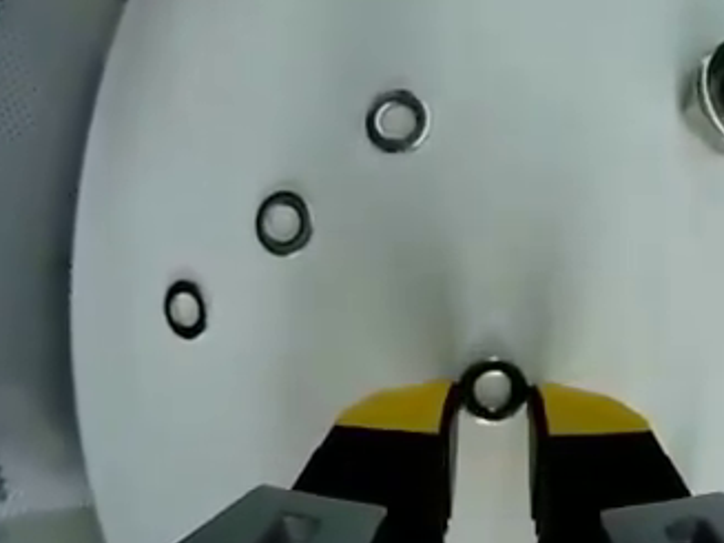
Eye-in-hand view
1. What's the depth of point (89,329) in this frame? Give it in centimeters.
Approximately 16.1 cm.
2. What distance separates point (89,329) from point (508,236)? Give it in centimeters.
Straight line: 15.6 cm.
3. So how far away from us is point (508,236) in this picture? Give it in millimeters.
Roughly 123 mm.
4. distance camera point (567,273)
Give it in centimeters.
11.9 cm.
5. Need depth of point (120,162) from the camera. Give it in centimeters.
It's 15.6 cm away.
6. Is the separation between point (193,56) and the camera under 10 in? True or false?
true
